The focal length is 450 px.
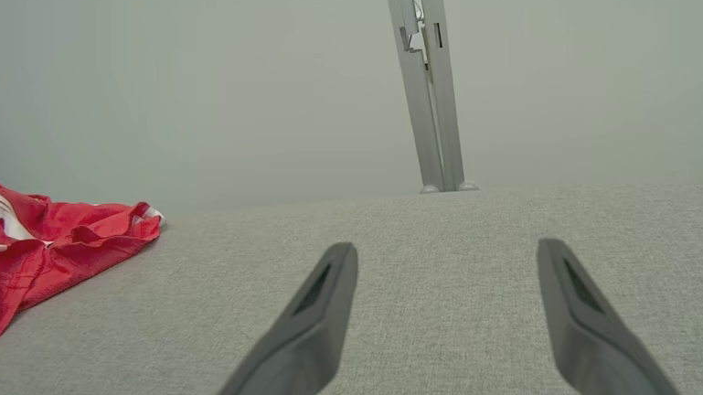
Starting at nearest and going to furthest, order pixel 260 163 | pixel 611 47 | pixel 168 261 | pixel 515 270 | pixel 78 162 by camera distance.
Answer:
pixel 515 270 → pixel 168 261 → pixel 611 47 → pixel 260 163 → pixel 78 162

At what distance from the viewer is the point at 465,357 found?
0.253 metres

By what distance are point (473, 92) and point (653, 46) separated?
26.5 cm

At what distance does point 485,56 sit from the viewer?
66.8 cm

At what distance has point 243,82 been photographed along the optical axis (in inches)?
31.97

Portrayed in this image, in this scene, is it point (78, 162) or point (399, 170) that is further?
point (78, 162)

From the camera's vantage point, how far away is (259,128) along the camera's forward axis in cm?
84.5

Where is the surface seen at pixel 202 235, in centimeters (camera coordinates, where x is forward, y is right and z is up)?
(50.0, -15.1, -4.0)

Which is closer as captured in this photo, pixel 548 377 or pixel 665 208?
pixel 548 377

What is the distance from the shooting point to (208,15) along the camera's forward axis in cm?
77.5

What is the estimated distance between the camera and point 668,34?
571 millimetres

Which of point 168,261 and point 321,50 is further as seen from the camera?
point 321,50

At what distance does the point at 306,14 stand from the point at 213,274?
471mm

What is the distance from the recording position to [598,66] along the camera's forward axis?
0.619 metres

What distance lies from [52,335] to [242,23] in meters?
0.540

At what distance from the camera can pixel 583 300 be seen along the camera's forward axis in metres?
0.083

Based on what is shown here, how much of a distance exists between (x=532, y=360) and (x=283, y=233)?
0.279 m

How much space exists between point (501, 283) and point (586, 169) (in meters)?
0.493

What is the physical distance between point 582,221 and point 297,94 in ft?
1.827

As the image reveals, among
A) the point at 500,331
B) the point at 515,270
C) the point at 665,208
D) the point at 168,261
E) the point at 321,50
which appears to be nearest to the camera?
the point at 500,331

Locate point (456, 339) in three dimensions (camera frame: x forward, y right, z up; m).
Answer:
(0.266, 0.064, -0.087)

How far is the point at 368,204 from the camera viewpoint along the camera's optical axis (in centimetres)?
47.5

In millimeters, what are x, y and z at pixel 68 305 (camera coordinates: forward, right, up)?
(428, -243, -95)
